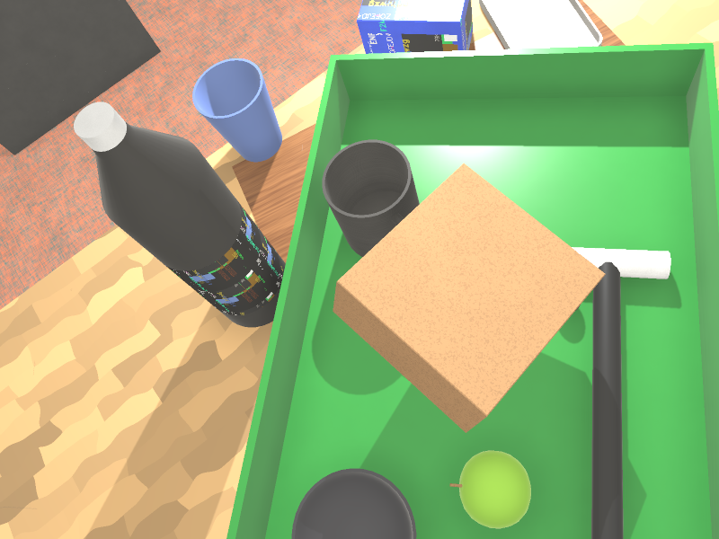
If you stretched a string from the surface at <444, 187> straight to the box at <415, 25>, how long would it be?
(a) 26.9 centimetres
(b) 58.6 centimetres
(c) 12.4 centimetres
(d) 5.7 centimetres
a
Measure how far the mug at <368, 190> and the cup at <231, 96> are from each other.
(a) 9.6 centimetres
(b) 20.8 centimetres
b
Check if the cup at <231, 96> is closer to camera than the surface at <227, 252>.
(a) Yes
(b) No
b
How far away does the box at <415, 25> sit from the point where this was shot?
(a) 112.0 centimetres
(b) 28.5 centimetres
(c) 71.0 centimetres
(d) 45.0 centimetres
c
